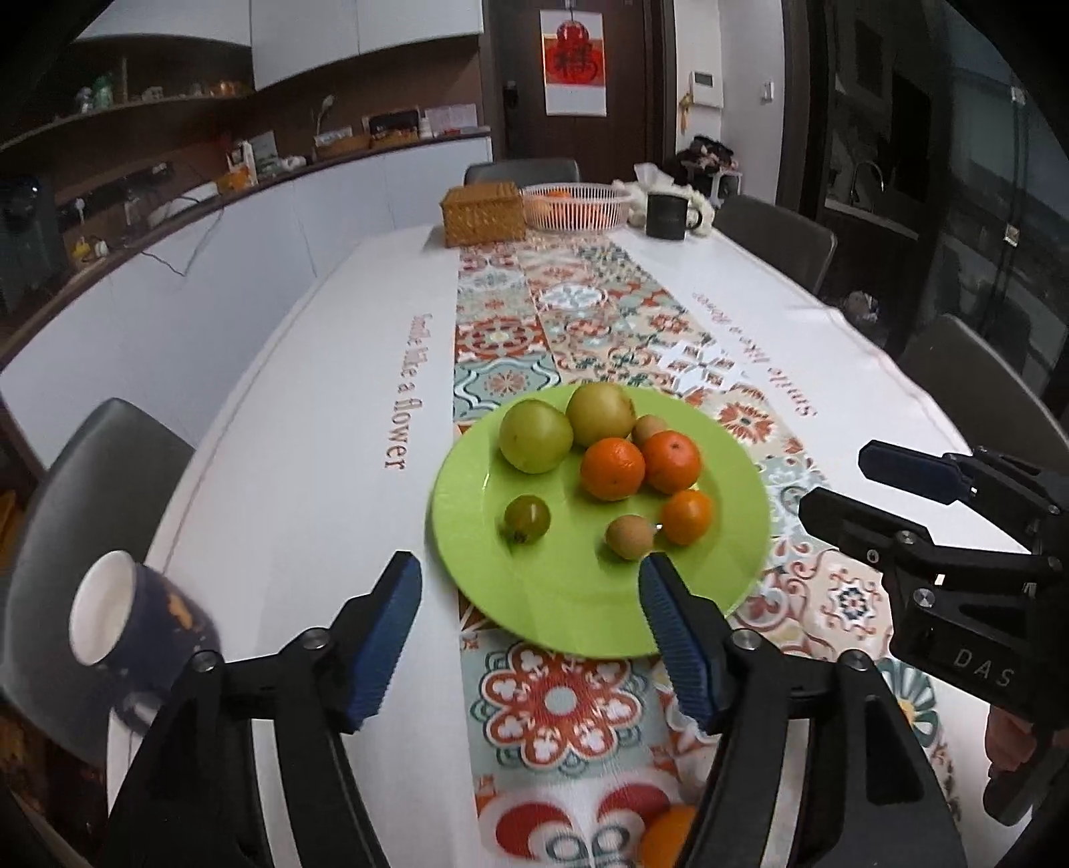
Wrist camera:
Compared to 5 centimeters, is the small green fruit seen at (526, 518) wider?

no

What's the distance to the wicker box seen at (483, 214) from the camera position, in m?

roughly 0.665 meters

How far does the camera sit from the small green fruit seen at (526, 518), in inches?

roughly 9.1 inches

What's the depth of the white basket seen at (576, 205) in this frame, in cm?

roughly 69.0 centimeters

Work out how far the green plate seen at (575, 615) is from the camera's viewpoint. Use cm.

roughly 19.9 centimeters

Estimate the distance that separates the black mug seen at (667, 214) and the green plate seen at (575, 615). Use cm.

roughly 76.7 centimeters

